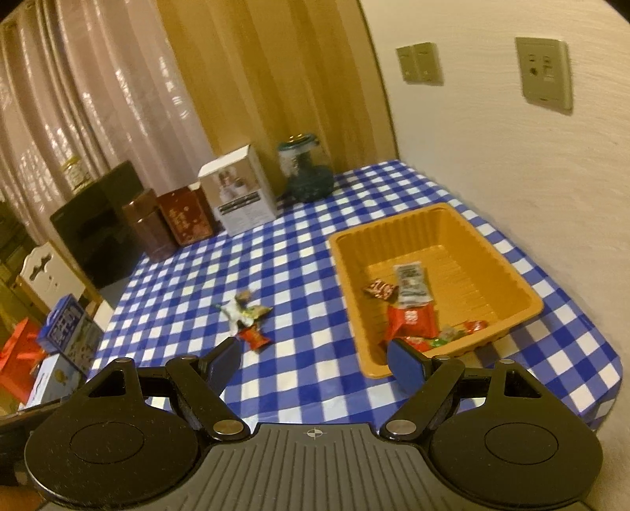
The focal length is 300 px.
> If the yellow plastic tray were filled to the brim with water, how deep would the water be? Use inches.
approximately 2.5 inches
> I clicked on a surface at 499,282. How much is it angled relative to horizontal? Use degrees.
approximately 78°
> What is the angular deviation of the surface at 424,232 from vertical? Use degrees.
approximately 17°
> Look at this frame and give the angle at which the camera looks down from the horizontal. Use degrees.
approximately 34°
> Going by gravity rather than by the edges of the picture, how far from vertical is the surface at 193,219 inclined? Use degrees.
approximately 0°
